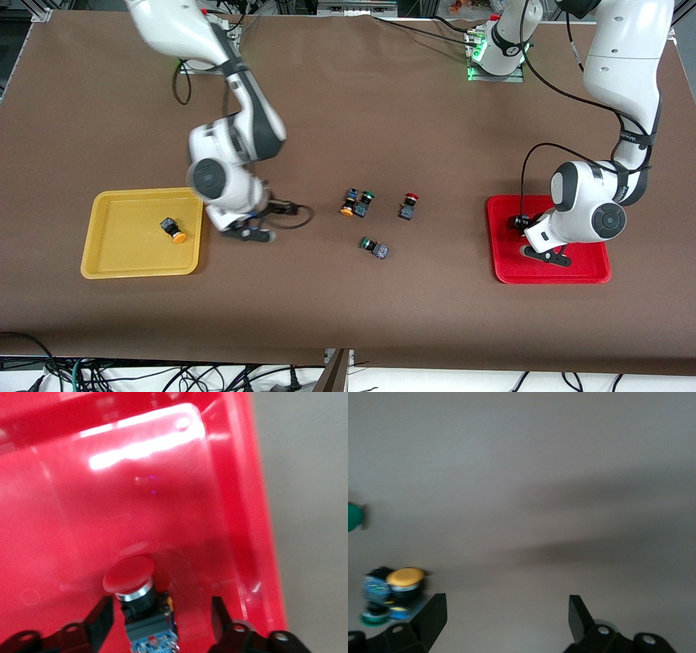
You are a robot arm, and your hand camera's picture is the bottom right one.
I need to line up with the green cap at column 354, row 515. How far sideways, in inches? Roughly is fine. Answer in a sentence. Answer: Centering the tool tip on the green cap at column 354, row 515 calls for a sideways translation of 8 inches left.
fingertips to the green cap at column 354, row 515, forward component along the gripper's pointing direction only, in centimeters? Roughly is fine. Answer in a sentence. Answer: Along where the gripper points, the separation between its tips and the green cap at column 354, row 515 is 12 centimeters.
